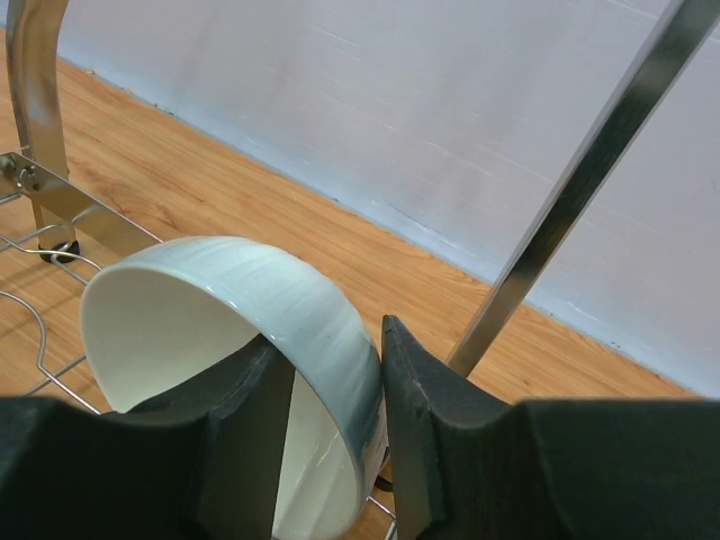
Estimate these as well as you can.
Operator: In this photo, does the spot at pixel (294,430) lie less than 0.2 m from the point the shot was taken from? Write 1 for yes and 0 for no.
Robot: 1
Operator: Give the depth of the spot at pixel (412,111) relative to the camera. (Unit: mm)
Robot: 397 mm.
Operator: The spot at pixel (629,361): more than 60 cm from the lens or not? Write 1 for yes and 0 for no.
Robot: 0
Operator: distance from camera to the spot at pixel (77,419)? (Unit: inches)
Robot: 1.5 in.
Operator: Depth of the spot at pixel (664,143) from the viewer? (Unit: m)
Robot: 0.327 m.
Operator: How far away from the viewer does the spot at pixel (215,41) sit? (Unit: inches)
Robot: 17.6 in.
